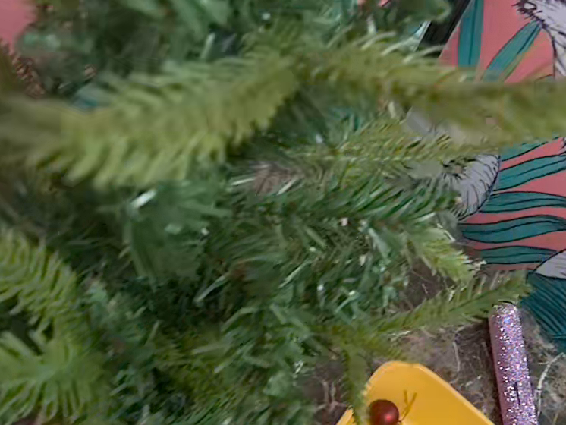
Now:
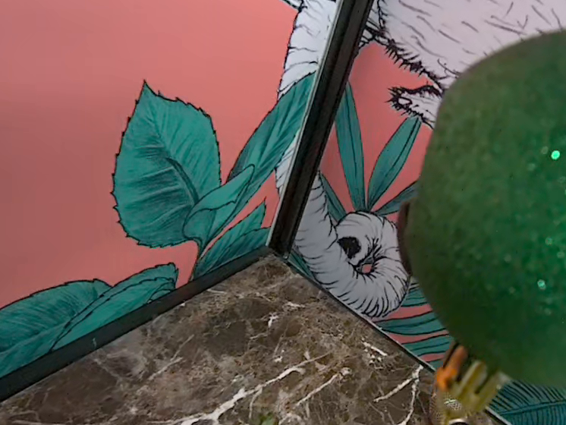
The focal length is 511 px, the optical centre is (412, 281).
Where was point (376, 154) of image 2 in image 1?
[492, 54]
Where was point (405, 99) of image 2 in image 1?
[531, 4]
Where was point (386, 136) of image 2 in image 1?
[504, 39]
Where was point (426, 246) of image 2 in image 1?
moved
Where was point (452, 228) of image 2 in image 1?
moved
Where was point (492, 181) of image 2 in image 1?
moved
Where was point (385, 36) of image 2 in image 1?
out of view
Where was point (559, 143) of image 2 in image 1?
moved
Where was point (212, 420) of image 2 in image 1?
hidden
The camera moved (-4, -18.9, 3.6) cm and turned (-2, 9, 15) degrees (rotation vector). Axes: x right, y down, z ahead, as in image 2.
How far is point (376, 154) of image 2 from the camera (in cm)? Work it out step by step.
In image 1: (492, 54)
Lens distortion: small, but non-square pixels can throw off triangulation
Estimated depth ≈ 76.2 cm
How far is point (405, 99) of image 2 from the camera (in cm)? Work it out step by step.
In image 1: (531, 4)
Lens distortion: small, but non-square pixels can throw off triangulation
Estimated depth ≈ 71.5 cm
